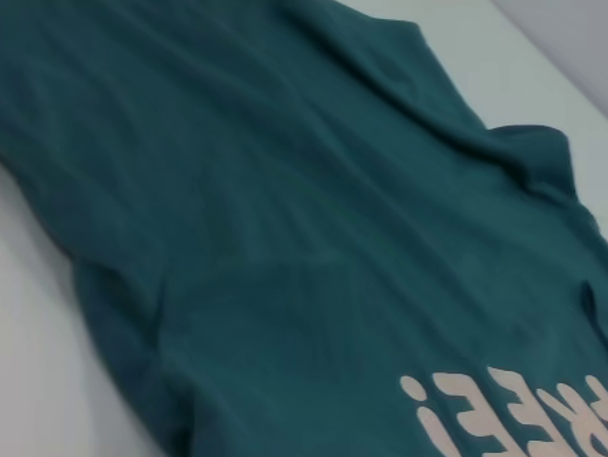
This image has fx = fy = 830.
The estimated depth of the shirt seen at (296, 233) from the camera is 39.5 cm.
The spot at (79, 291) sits 27.9 cm from the camera.
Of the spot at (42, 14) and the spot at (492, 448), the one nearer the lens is the spot at (492, 448).
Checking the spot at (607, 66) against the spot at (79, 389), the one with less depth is the spot at (79, 389).
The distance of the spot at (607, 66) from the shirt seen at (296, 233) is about 78.7 cm.
